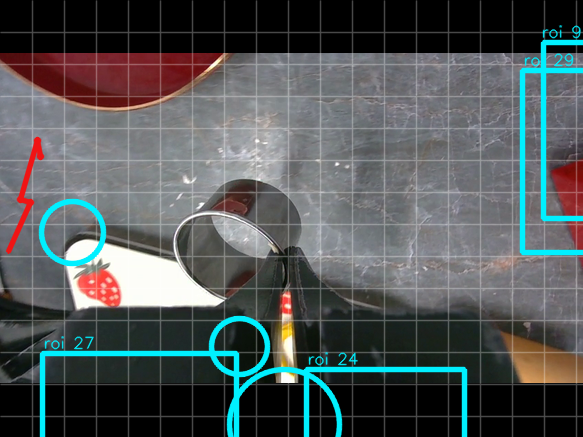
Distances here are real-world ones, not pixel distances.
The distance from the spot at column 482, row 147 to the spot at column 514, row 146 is 18 mm.
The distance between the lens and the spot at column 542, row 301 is 208 mm.
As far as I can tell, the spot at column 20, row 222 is 320 mm from the camera.
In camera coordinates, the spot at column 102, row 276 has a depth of 312 mm.
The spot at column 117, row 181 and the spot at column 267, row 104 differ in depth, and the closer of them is the spot at column 267, row 104.
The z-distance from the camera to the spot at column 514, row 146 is 179 mm.
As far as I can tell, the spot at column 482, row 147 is 184 mm from the camera.
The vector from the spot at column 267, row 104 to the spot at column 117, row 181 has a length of 159 mm.
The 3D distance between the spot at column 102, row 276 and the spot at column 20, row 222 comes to 111 mm.
